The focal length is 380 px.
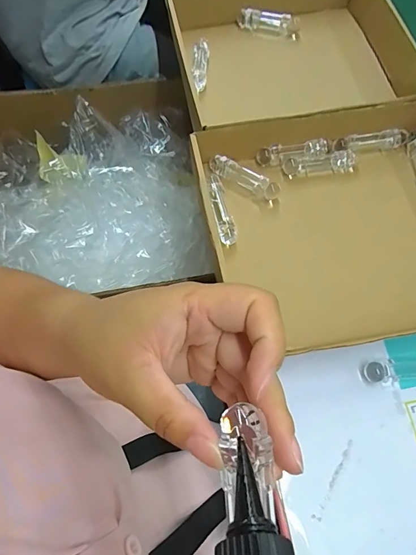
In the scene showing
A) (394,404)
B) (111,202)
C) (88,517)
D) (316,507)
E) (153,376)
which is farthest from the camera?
(111,202)

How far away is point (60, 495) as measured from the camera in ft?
0.699

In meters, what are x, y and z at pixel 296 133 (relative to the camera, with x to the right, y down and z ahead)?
(0.111, -0.177, 0.486)

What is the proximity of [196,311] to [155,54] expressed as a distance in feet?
2.587

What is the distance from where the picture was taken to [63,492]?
0.706 feet

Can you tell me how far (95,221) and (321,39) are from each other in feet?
1.534

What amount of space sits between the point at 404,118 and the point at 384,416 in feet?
1.216

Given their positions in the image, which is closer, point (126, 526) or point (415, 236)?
point (126, 526)

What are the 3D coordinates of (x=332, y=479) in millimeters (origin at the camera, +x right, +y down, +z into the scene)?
(119, 193, 346)

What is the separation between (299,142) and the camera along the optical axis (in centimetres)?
49.8

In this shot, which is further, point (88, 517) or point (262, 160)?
point (262, 160)

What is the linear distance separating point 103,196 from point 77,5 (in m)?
0.390

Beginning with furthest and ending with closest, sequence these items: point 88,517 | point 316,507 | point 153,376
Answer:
point 316,507 → point 88,517 → point 153,376

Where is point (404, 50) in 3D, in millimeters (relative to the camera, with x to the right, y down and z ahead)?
(267, -305, 538)

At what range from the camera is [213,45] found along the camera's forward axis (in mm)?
623

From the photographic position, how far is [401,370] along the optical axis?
0.385 metres

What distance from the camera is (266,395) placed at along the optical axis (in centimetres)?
15.8

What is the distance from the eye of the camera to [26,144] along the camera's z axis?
75.9 centimetres

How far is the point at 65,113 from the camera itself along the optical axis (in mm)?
747

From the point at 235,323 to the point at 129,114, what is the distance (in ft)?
2.322

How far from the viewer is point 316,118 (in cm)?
47.7

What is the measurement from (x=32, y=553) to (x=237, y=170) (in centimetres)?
42.8
